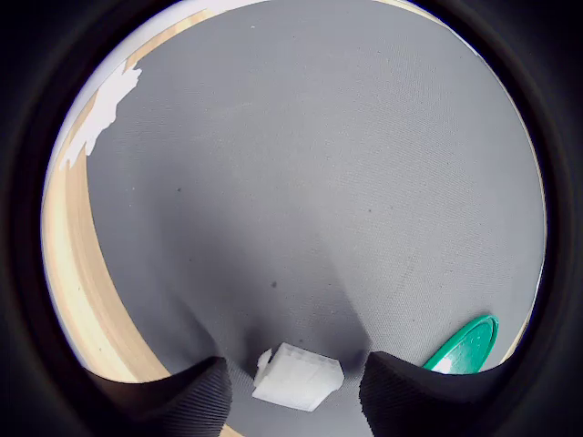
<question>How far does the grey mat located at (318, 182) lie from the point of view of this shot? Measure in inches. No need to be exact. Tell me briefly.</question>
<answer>The depth is 3 in.</answer>
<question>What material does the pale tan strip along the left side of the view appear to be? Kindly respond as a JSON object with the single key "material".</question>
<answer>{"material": "wood"}</answer>
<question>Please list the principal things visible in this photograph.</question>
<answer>White block, green rounded object, grey surface, pale wood-like edge, dark gripper fingers</answer>
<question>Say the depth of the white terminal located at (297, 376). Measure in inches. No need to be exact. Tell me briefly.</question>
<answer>I'd say 3 in.</answer>
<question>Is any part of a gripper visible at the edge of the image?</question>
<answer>Yes, two dark fingertips.</answer>
